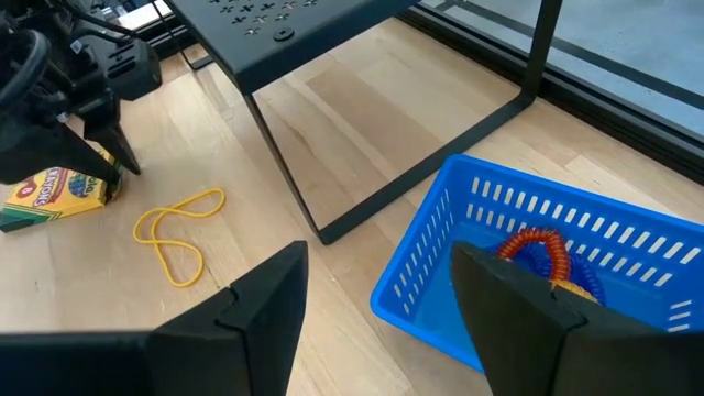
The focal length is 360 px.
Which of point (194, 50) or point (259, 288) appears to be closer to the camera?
point (259, 288)

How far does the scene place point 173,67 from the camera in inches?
17.81

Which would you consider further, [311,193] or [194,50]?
[194,50]

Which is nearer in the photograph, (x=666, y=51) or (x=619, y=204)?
(x=619, y=204)

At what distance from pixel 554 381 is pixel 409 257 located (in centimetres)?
13.7

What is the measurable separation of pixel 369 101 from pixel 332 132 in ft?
0.167

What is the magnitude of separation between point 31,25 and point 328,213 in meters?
0.382

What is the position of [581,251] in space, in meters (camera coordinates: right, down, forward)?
(0.140, 0.033, 0.216)

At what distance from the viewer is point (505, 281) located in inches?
3.08

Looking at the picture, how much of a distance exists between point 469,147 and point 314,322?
185mm

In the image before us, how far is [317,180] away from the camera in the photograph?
1.003 ft

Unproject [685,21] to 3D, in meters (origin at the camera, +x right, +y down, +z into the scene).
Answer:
(1.484, -0.775, 1.577)

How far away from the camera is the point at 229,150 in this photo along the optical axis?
34.7cm

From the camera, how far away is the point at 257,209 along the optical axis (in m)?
0.298

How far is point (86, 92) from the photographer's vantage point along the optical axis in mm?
282

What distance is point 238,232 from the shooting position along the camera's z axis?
0.288 m

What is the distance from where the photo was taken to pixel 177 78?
1.434ft
